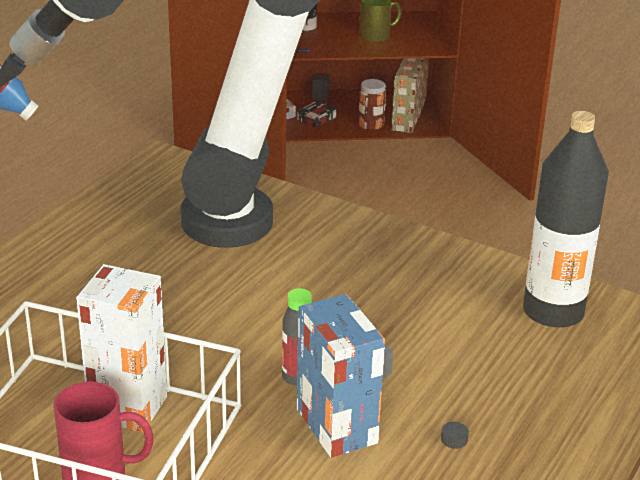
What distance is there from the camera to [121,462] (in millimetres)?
1489

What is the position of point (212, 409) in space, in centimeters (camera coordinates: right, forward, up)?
(-13.7, 161.6, -21.7)

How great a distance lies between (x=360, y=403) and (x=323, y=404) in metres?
0.04

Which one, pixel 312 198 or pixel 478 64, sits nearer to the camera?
pixel 312 198

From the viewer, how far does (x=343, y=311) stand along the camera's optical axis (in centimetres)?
152.3

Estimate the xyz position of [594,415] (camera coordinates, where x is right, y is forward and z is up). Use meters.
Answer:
(0.352, 1.625, -0.225)

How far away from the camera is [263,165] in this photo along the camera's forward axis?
1.94 meters

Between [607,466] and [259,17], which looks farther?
[259,17]

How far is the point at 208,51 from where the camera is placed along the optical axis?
10.573ft

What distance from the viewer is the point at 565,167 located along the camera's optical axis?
1.66 metres

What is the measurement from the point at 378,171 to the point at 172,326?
1688 mm

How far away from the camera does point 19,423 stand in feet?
5.20

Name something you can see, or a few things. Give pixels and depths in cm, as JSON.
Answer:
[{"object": "bottle", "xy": [566, 227], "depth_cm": 169.0}, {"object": "cap", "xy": [454, 435], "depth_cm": 156.4}]

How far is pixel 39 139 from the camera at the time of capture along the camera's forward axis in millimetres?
3484

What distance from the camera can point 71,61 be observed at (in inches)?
153.70

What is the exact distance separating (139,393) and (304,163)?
191.5 cm

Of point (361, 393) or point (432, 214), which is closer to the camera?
point (361, 393)

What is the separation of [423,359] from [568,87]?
2.30 metres
